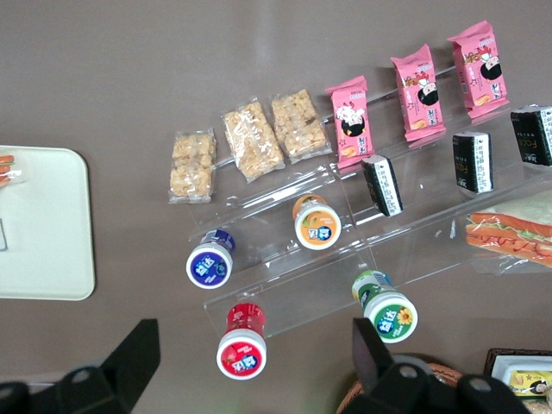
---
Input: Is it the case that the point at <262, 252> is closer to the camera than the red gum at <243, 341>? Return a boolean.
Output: false
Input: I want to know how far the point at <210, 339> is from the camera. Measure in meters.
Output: about 0.616 meters
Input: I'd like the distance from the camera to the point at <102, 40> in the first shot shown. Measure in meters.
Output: about 0.506 meters
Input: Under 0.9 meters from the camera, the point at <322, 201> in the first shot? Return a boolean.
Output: true
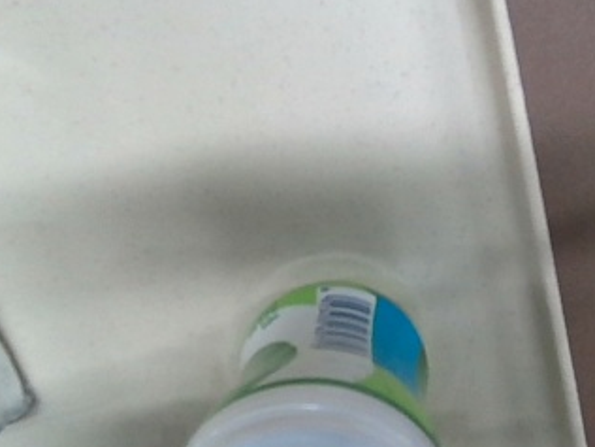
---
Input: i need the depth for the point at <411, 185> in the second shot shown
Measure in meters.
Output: about 0.188 meters
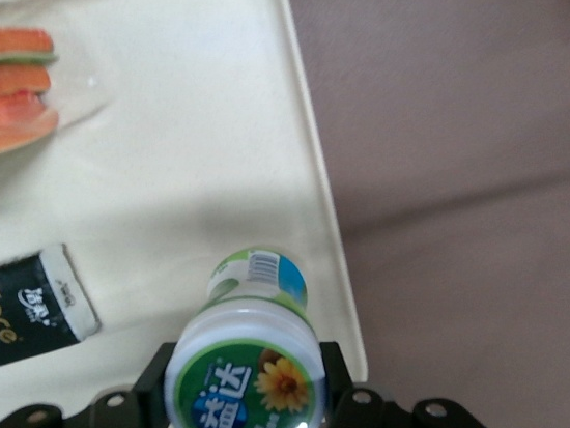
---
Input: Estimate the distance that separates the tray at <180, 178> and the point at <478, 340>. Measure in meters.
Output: about 0.201 meters
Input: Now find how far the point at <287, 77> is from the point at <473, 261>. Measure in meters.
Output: about 0.148 meters
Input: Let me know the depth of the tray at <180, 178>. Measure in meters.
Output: about 0.218 meters
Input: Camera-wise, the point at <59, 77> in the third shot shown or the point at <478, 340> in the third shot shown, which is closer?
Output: the point at <59, 77> in the third shot shown
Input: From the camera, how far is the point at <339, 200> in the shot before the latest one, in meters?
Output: about 0.191 meters
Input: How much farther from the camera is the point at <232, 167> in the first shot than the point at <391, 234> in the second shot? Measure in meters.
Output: 0.358 meters
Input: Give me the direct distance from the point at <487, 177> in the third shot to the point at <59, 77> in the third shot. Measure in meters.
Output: about 0.236 meters
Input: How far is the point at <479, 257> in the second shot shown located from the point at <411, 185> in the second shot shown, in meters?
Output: about 0.027 meters
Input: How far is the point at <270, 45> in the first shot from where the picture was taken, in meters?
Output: about 0.512 meters
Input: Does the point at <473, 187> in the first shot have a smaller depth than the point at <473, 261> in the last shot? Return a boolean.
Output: false
